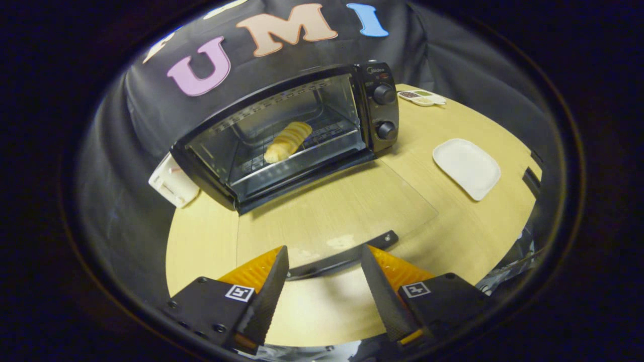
real distance the spot at pixel (256, 283) to the spot at pixel (189, 204):
18.1 inches.
the spot at pixel (265, 282) distance from viewpoint:
3.2 inches.
the spot at pixel (189, 204) depth estimate:
14.3 inches.
the spot at pixel (344, 207) or the spot at pixel (256, 283) in front:
The spot at pixel (256, 283).
the spot at pixel (284, 204) depth:
10.5 inches.
camera-nearest of the spot at pixel (365, 205) and the spot at pixel (385, 231):
The spot at pixel (385, 231).
range the spot at pixel (365, 205) to the spot at pixel (385, 231):
2.1 inches.
